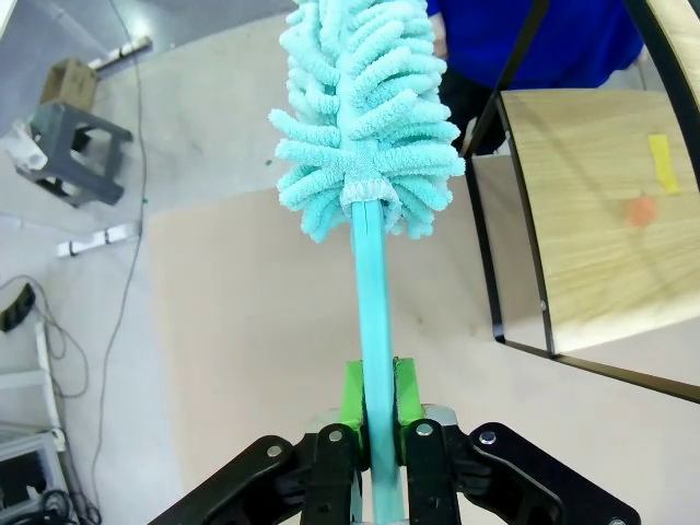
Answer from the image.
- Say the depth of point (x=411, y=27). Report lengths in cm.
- ~12.3 cm
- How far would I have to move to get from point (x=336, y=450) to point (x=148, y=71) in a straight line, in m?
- ~2.004 m
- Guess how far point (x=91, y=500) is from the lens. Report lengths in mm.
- ~1306 mm
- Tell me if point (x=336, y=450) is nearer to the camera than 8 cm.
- No
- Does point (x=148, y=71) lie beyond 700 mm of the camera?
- Yes
